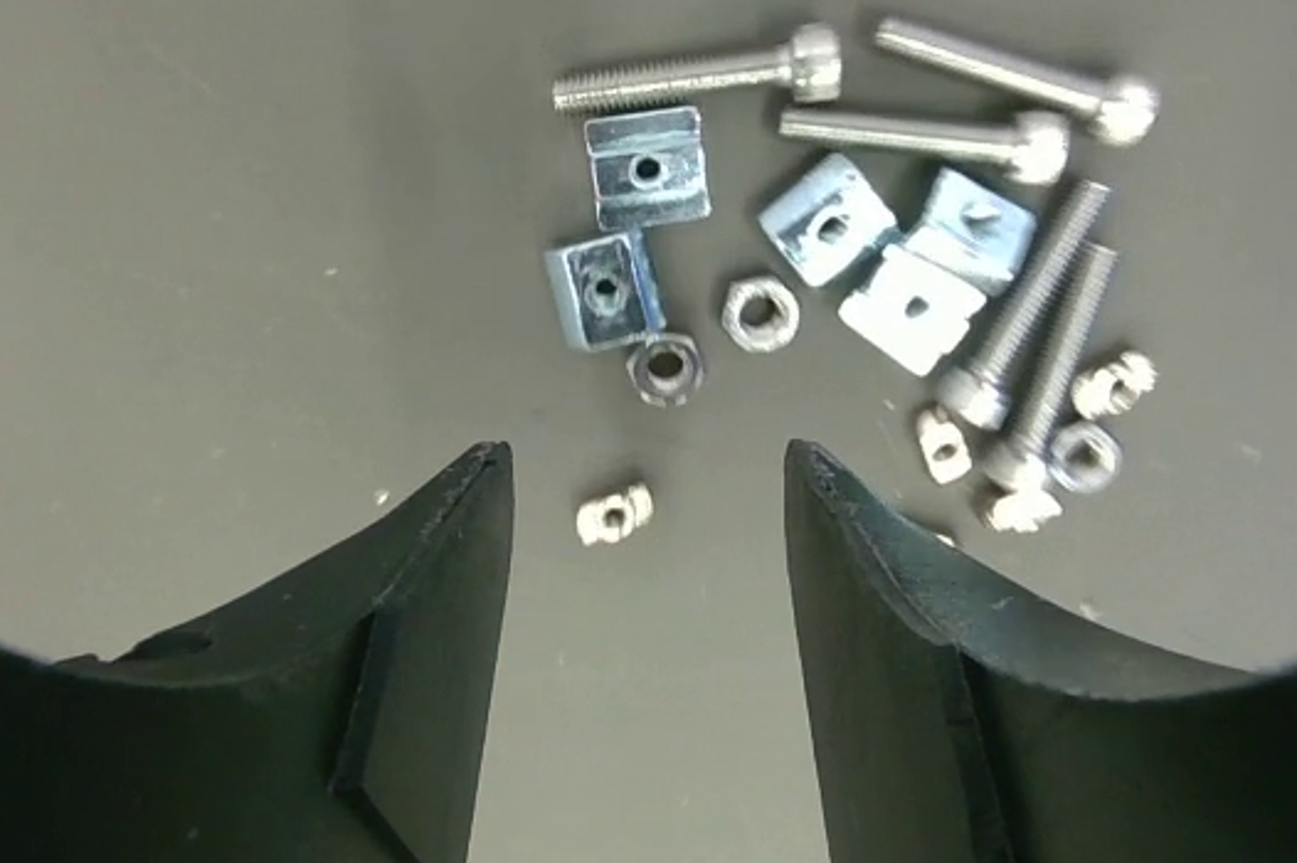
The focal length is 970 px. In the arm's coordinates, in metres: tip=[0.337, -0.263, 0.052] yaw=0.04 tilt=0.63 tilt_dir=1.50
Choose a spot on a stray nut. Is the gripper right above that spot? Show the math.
Stray nut: at (607, 519)
Going straight down, the gripper lands at: (632, 398)
Gap right in the picture ~ -0.005 m
Gap up in the picture ~ -0.025 m
Picture right, in the arm's axes = (cos(yaw), sin(yaw)) = (cos(0.04), sin(0.04)) = (0.999, 0.040)
Picture up, in the arm's axes = (-sin(yaw), cos(yaw)) = (-0.040, 0.999)
Move = gap right * picture right + gap up * picture up = -0.005 * (0.999, 0.040) + (-0.025) * (-0.040, 0.999) = (-0.004, -0.025) m
New position = tip + move = (0.337, -0.263) + (-0.004, -0.025) = (0.333, -0.288) m
Length of the move = sqrt((-0.004)**2 + (-0.025)**2) = 0.025 m
Lined up (within 0.02 m)? 0.025 >= 0.02, so no
